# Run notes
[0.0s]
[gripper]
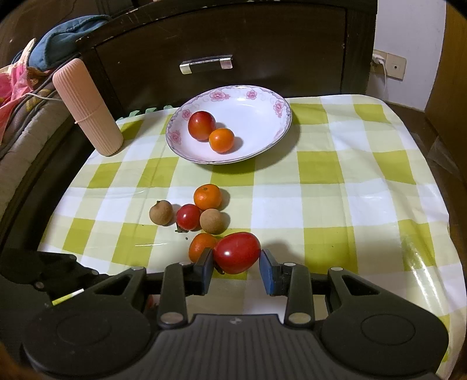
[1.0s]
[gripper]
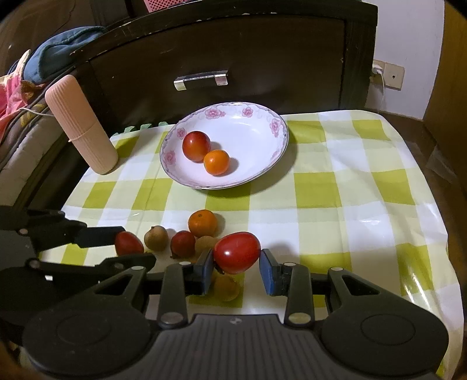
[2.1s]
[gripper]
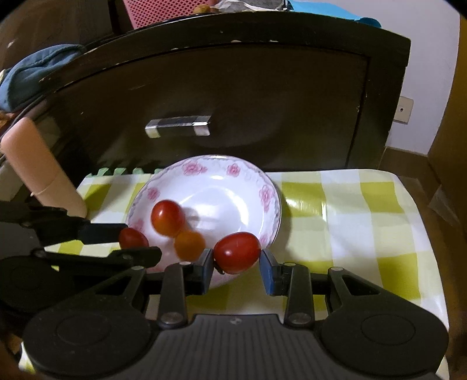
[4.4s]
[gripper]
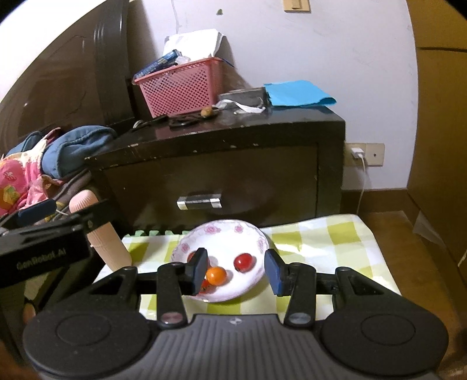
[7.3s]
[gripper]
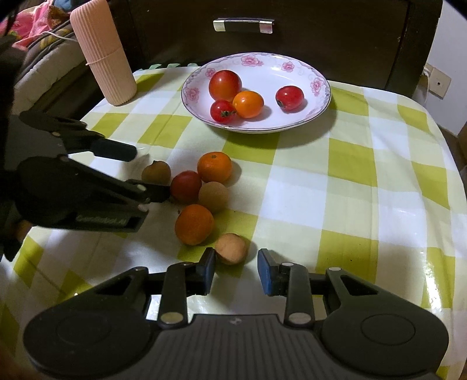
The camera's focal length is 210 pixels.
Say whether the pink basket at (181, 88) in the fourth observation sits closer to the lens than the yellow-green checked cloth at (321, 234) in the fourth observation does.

Nope.

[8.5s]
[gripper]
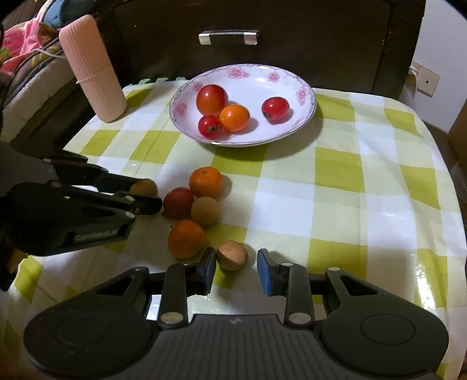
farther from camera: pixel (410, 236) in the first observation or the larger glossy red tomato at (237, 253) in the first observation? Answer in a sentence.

Of pixel (410, 236) in the first observation and the larger glossy red tomato at (237, 253) in the first observation, the more distant from the viewpoint is pixel (410, 236) in the first observation.

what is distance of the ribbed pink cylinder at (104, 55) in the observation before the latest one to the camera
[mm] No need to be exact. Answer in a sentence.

The ribbed pink cylinder at (104, 55) in the observation before the latest one is at a depth of 215 millimeters.

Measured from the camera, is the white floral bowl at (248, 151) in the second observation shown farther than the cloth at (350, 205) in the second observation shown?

Yep.

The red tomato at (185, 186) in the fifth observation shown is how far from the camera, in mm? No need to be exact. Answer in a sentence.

The camera's distance to the red tomato at (185, 186) in the fifth observation shown comes out to 190 millimeters.

